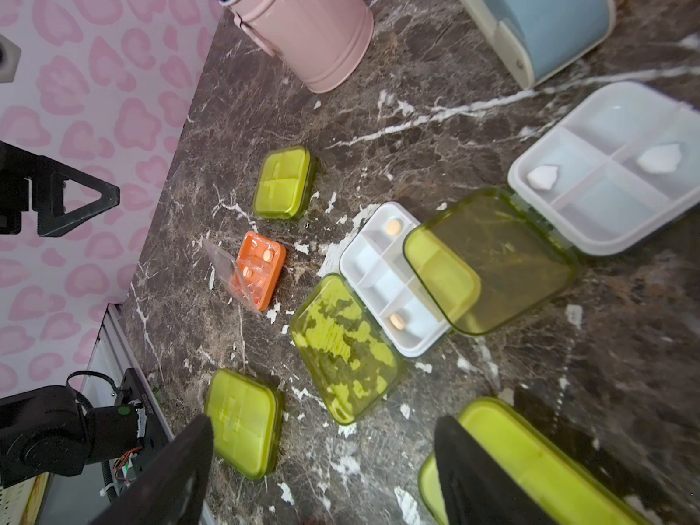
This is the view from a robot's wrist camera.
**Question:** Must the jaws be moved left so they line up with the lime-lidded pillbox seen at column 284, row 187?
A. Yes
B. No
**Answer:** A.

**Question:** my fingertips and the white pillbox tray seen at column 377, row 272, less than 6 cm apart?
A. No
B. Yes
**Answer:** A.

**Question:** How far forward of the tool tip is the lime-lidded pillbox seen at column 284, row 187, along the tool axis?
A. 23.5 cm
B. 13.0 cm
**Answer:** A.

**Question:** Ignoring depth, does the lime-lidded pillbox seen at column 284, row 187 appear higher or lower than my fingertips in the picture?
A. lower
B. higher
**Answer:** B.

